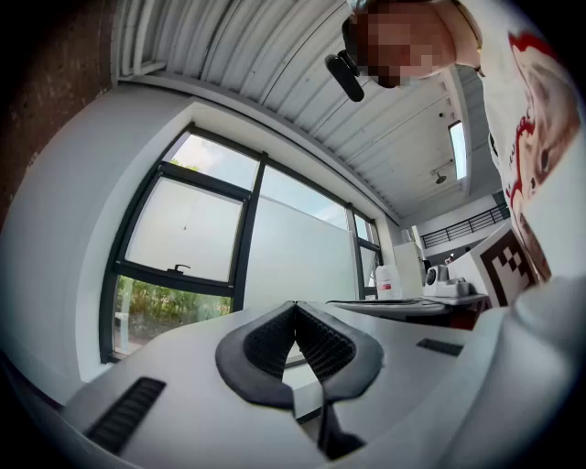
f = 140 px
In this image, the depth of the spot at pixel (413, 245) is roughly 2.15 m.
The depth at the spot at pixel (366, 125) is 1.42 m.
Measured from the camera, the spot at pixel (285, 278) is 1.28 m away.
The z-distance from the camera to the spot at pixel (177, 179) is 0.91 m.
